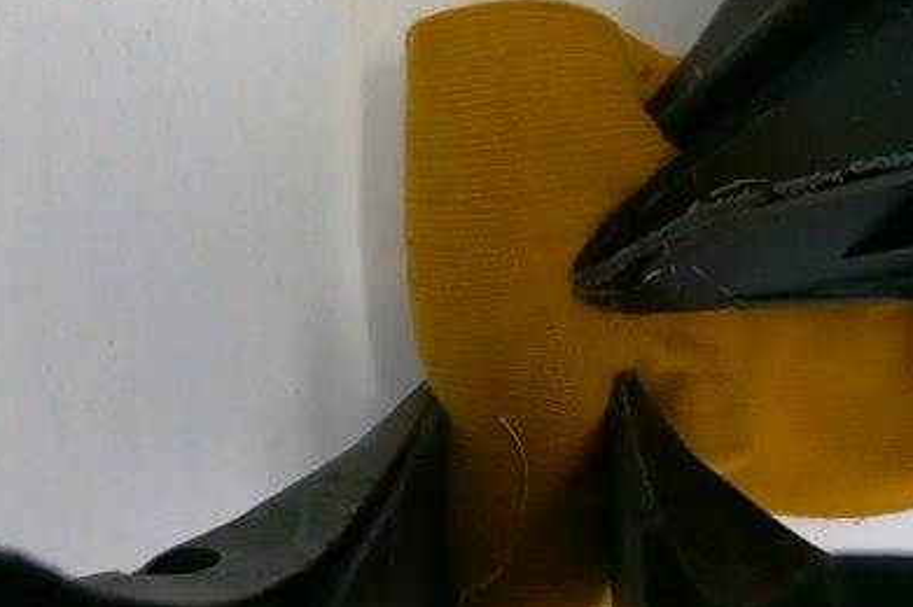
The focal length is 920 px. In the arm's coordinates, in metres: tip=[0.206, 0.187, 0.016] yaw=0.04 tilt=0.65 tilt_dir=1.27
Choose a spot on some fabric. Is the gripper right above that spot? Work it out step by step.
Fabric: pixel (851, 412)
Spot straight below the gripper: (532, 394)
Gap right in the image ≈ 0.057 m
Gap up in the image ≈ -0.008 m
Image right, in the arm's axes = (cos(yaw), sin(yaw)) = (cos(0.04), sin(0.04)) = (0.999, 0.040)
Image up, in the arm's axes = (-sin(yaw), cos(yaw)) = (-0.040, 0.999)
Move = gap right × image right + gap up × image up = 0.057 × (0.999, 0.040) + (-0.008) × (-0.040, 0.999) = (0.057, -0.006) m
Target = tip + move = (0.206, 0.187) + (0.057, -0.006) = (0.263, 0.181) m
Distance to move = √(0.057² + (-0.006)²) = 0.057 m
Lined up (within 0.02 m)? 0.057 ≥ 0.02, so no
